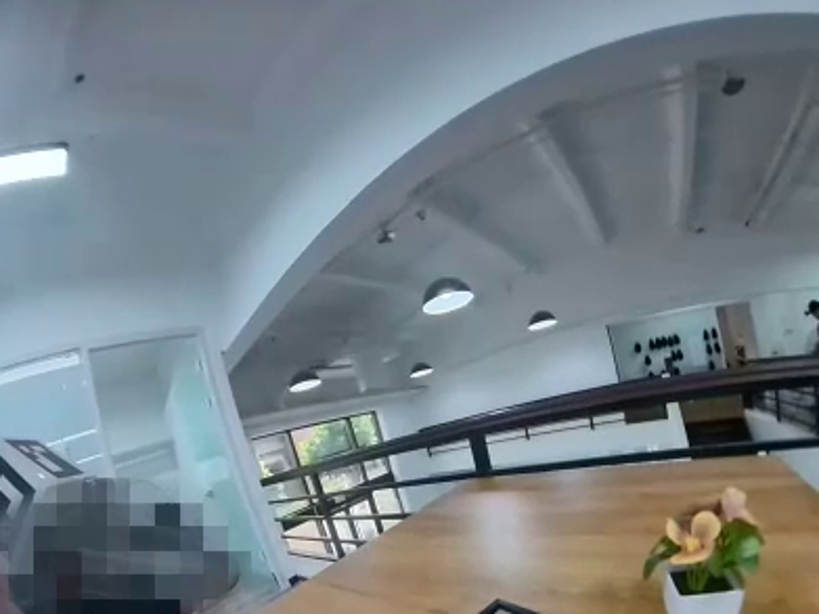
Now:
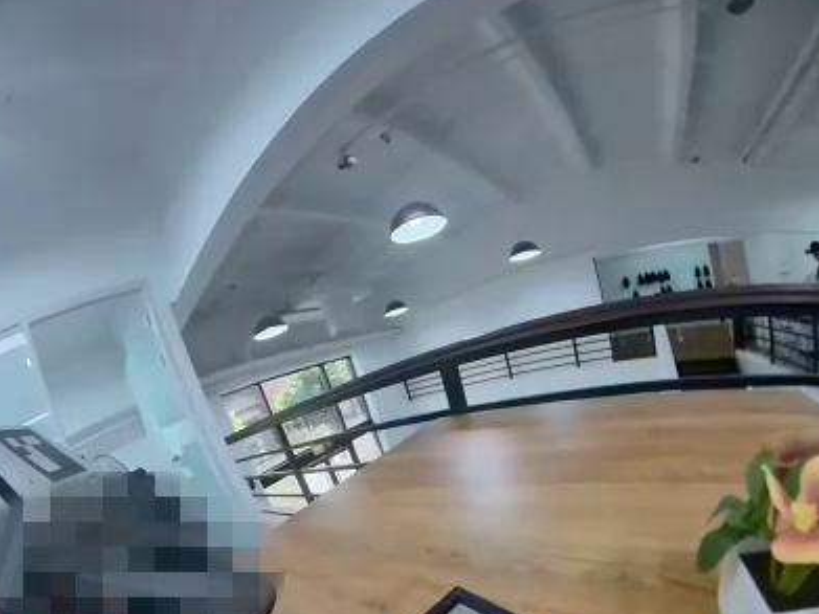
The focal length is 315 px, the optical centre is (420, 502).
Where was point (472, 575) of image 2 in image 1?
[504, 594]
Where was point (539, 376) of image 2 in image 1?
[552, 439]
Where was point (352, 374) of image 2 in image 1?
[377, 429]
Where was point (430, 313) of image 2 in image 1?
[452, 375]
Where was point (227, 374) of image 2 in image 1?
[260, 419]
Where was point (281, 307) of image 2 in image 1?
[316, 362]
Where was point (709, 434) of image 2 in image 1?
[685, 498]
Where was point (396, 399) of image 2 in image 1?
[419, 456]
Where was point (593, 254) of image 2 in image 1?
[607, 321]
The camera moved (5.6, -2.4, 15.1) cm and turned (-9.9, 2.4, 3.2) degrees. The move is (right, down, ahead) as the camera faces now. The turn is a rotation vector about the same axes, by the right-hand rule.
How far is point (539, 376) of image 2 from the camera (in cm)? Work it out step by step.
Same point in image 1: (552, 439)
Lens distortion: too large to triangulate
Depth by eye ≈ 549.4 cm
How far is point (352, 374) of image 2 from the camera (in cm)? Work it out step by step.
Same point in image 1: (377, 429)
Lens distortion: small
Without the rotation = (377, 429) rotated by (9.9, -2.4, -3.2) degrees = (355, 371)
Disparity in x = 355 - 352 = 3 px, too small to triangulate
Depth by eye ≈ 601.7 cm
